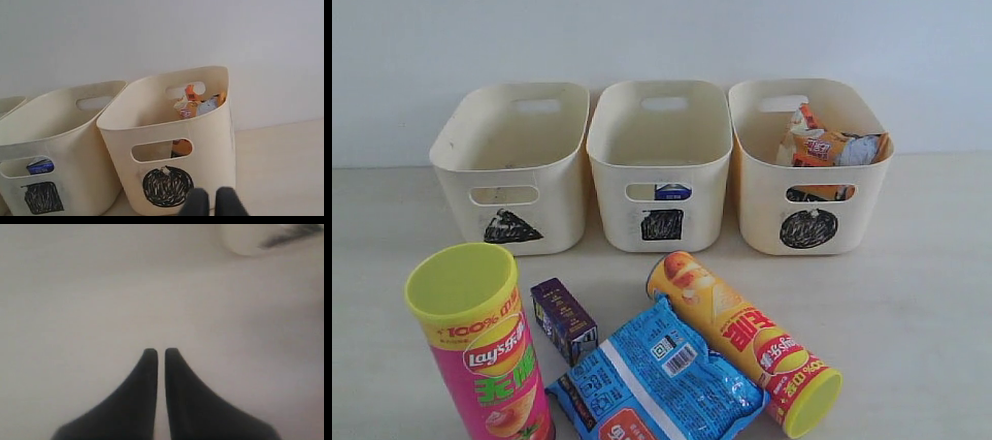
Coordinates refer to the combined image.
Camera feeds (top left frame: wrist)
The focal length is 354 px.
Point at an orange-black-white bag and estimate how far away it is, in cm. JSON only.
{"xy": [194, 108], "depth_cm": 51.5}
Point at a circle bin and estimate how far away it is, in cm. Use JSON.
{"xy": [201, 139], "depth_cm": 44.1}
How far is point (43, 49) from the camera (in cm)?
65.1
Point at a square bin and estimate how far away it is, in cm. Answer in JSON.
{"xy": [79, 168], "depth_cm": 48.4}
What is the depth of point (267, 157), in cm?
60.3
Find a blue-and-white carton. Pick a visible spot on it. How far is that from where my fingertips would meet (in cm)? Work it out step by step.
Where the fingertips would meet: pixel (212, 213), depth ≈ 12.0 cm
Blue-and-white carton: pixel (39, 167), depth ≈ 47.7 cm
Forward = object depth - fingertip depth = 47.7 - 12.0 = 35.7 cm
Right of the fingertips ≈ -23.2 cm
Down from the fingertips ≈ 3.3 cm
Distance = sqrt(forward^2 + right^2 + down^2) = sqrt(35.7^2 + (-23.2)^2 + 3.3^2) = 42.7 cm
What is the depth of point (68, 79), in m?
0.677
